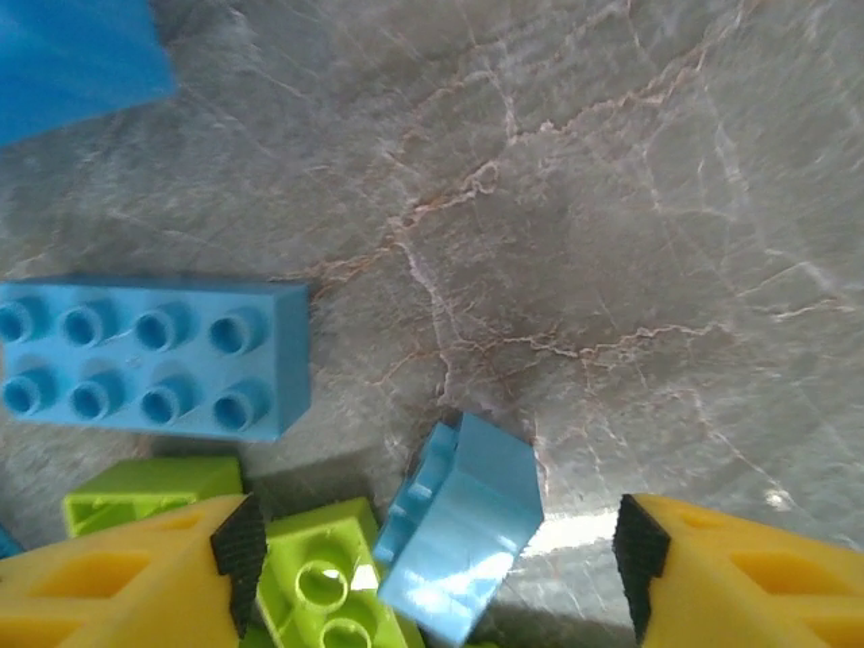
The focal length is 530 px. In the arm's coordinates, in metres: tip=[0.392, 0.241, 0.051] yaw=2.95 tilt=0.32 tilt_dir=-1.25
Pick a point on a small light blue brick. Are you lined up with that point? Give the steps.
Small light blue brick: at (459, 520)
Spot straight below the gripper: (442, 508)
Gap right in the image ≈ 0.004 m
Gap up in the image ≈ -0.002 m
Image right, in the arm's axes = (cos(yaw), sin(yaw)) = (cos(2.95), sin(2.95)) = (-0.982, 0.190)
Image up, in the arm's axes = (-sin(yaw), cos(yaw)) = (-0.190, -0.982)
Move = gap right × image right + gap up × image up = 0.004 × (-0.982, 0.190) + (-0.002) × (-0.190, -0.982) = (-0.004, 0.003) m
New position = tip + move = (0.392, 0.241) + (-0.004, 0.003) = (0.388, 0.244) m
Distance to move = √((-0.004)² + 0.003²) = 0.005 m
Lined up (within 0.02 m)? 0.005 < 0.02, so yes
